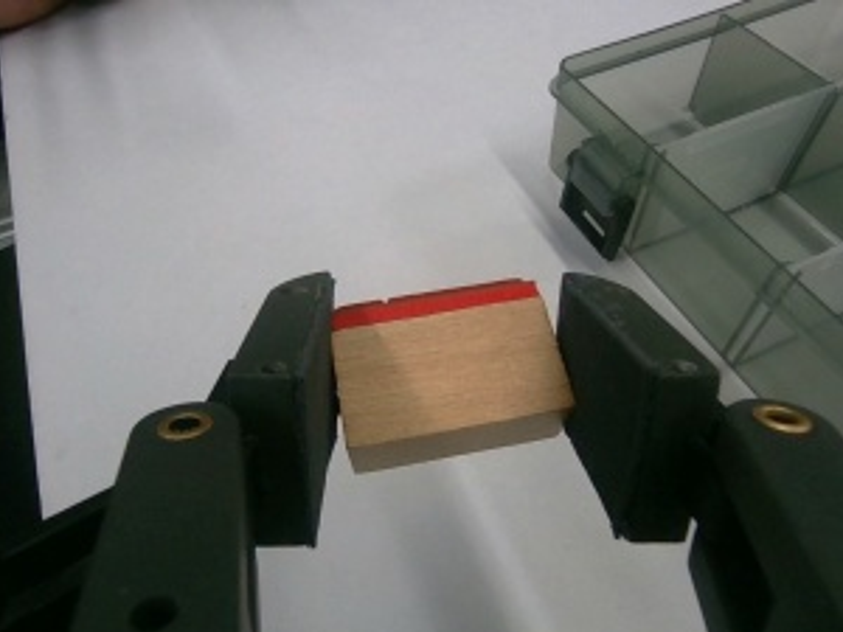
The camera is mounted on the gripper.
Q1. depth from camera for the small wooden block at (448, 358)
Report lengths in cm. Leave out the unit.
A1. 10

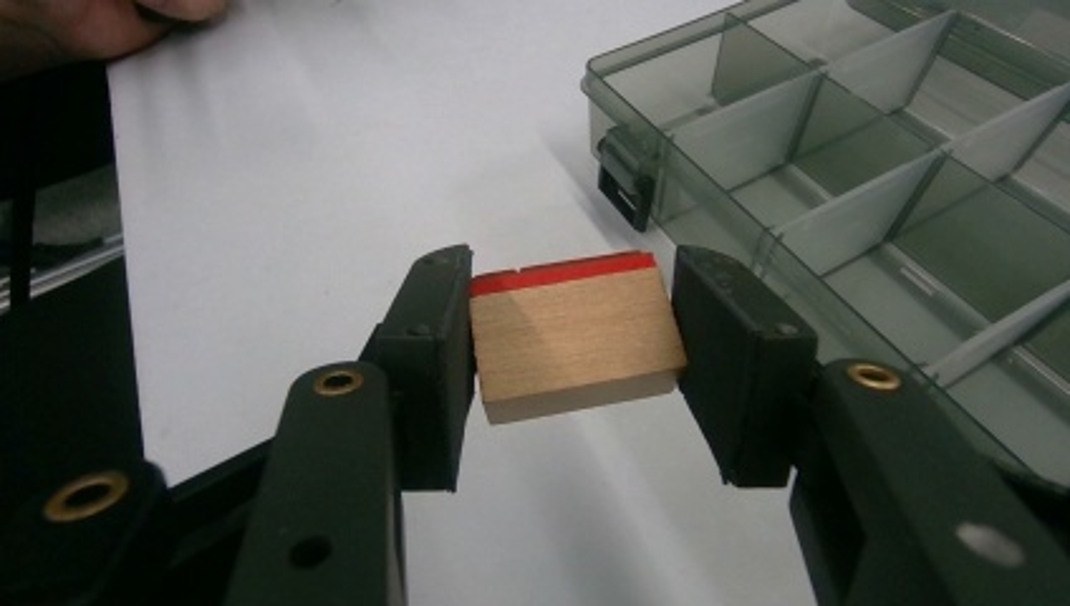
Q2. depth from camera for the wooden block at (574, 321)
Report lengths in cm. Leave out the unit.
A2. 10

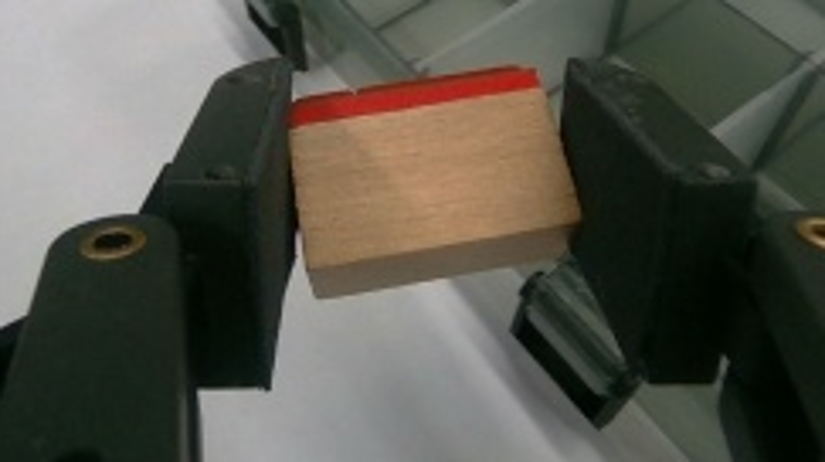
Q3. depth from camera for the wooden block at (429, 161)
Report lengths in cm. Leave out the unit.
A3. 10

